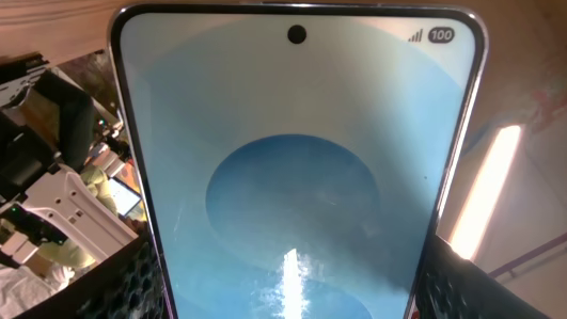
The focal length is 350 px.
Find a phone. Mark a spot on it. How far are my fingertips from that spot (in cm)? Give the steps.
Where the fingertips would meet: pixel (287, 250), depth ≈ 9.5 cm
Phone: pixel (296, 101), depth ≈ 6.7 cm
Ahead = object depth - fingertip depth = 6.7 - 9.5 = -2.8 cm
Right of the fingertips ≈ 0.2 cm
Down from the fingertips ≈ -3.9 cm
Distance = √(ahead² + right² + down²) = √((-2.8)² + 0.2² + (-3.9)²) = 4.8 cm
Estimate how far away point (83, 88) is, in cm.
226.3
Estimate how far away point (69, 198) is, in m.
0.43
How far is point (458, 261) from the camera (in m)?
0.07
